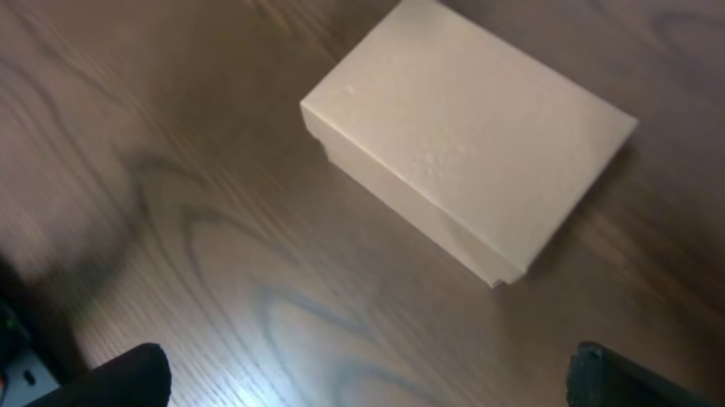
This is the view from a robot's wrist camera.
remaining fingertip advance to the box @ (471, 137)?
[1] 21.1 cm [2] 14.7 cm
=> 1
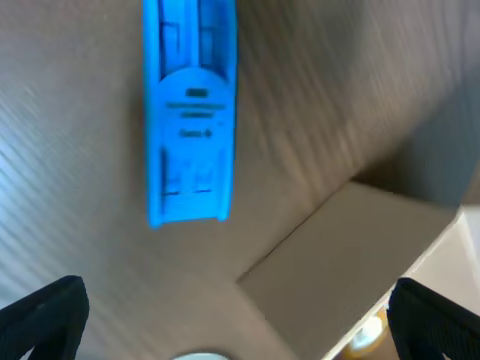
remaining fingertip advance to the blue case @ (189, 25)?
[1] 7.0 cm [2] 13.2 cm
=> 2
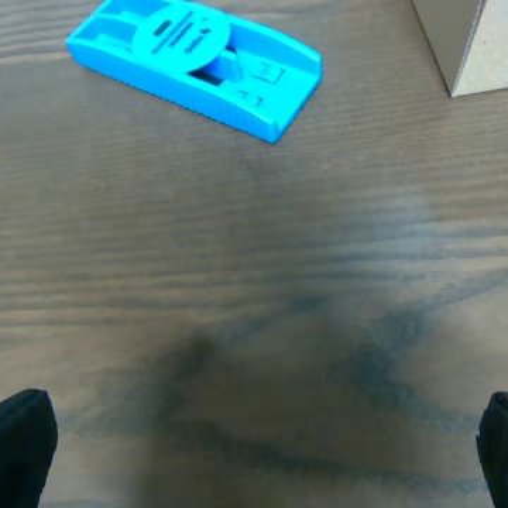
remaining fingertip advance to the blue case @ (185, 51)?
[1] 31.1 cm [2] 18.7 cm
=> 2
